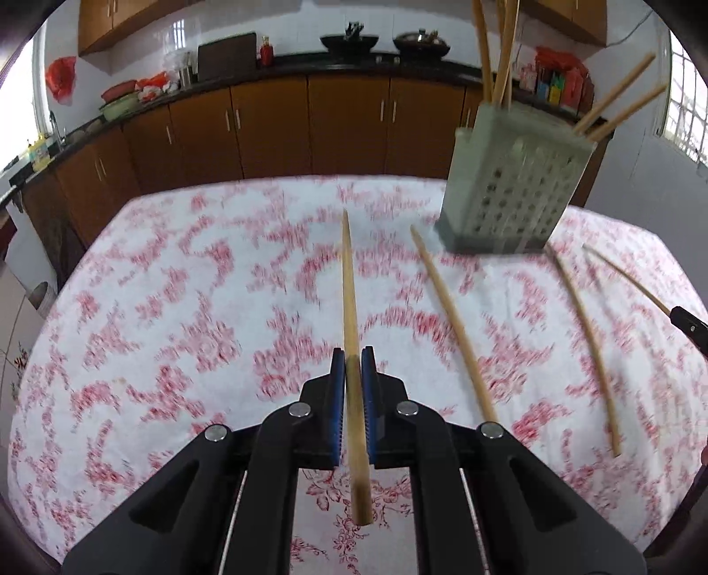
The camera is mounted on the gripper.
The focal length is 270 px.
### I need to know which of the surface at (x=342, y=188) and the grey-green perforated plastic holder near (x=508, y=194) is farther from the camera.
surface at (x=342, y=188)

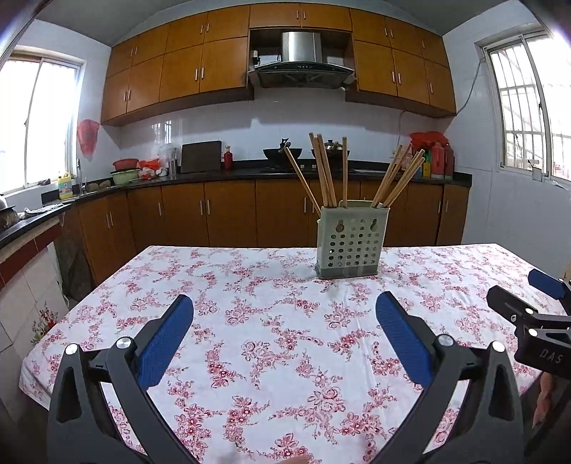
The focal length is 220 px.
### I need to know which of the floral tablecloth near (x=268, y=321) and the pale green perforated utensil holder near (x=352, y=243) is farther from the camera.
pale green perforated utensil holder

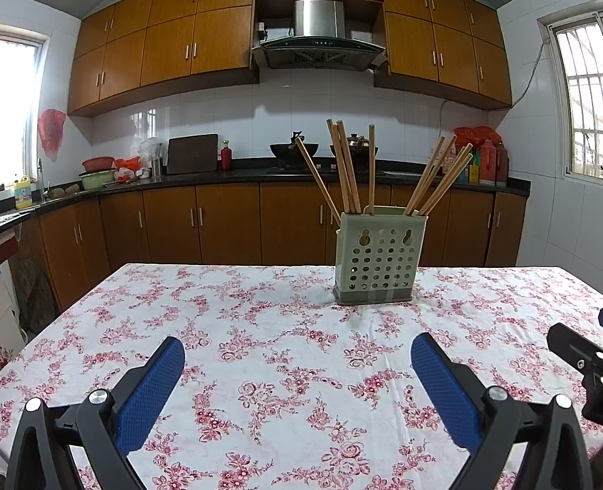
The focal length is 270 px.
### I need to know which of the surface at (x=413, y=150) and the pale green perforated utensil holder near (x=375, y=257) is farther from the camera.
surface at (x=413, y=150)

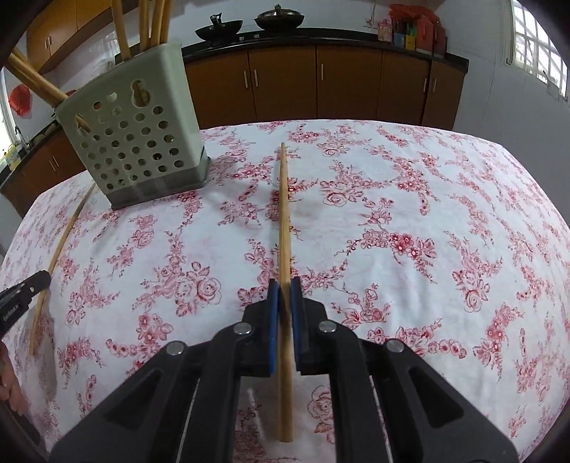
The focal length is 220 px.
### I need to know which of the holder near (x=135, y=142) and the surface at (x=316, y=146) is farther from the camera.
surface at (x=316, y=146)

